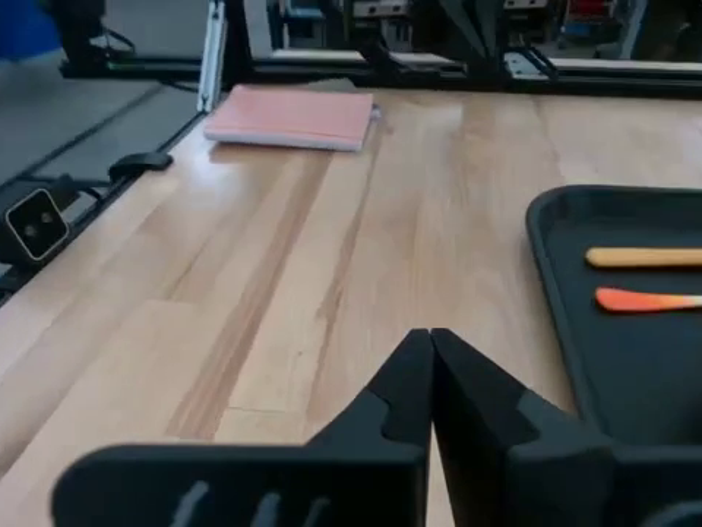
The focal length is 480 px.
Q: Which of these two is further from the camera: point [436, 495], point [459, 374]?
A: Farther: point [436, 495]
Q: Compute the depth of point [119, 401] in camera coordinates. No need to be exact.
A: Somewhere near 0.27 meters.
Q: which is deeper point [660, 79] or point [351, 423]
A: Point [660, 79] is further away.
Q: In this picture, how far from the camera is point [13, 242]? No need to be exact.
A: Depth: 0.35 meters.
Q: Let me know the depth of point [695, 337]. No need to be exact.
A: Approximately 0.28 meters.
Q: I want to know how far point [119, 401] is from point [695, 337]. No need to be exact.
A: Looks like 0.34 meters.
Q: dist point [13, 242] to point [436, 495]? No need to be exact.
A: Close to 0.33 meters.
